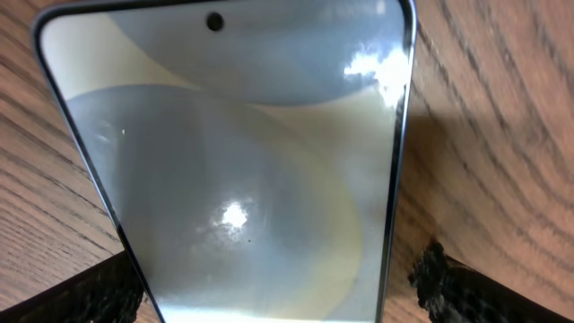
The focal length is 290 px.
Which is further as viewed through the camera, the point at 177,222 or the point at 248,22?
the point at 177,222

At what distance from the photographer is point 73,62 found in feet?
0.210

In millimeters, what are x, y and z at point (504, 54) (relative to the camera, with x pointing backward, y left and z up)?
(-65, -49, 24)

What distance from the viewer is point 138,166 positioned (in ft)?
0.246

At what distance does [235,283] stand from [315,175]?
0.154 ft

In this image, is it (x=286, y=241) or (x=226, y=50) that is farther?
(x=286, y=241)

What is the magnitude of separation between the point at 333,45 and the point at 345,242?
5.5cm

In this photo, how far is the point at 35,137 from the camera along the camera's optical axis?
0.245ft

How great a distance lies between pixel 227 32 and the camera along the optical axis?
6.1cm

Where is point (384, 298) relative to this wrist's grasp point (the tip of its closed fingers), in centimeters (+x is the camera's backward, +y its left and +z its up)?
(-0.8, -3.5, -1.5)

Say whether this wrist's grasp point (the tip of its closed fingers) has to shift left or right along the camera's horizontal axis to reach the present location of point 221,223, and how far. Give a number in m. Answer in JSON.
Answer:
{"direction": "left", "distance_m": 0.018}

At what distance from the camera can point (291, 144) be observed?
7.2cm

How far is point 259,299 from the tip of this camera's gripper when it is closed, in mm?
15

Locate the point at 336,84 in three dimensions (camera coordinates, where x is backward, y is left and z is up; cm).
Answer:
(-6.6, -1.1, 1.7)

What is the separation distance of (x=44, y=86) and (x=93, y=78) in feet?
0.046

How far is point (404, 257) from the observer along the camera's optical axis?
0.095 m

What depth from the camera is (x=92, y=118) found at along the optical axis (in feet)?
0.229

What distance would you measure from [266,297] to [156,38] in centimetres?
8.2

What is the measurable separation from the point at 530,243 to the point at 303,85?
0.090m

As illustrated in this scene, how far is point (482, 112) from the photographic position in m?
0.072

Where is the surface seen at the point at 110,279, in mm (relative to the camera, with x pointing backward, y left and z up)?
(-79, 48, -32)

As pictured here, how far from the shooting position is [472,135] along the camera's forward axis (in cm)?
7.4

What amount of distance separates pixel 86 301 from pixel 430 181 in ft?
0.307
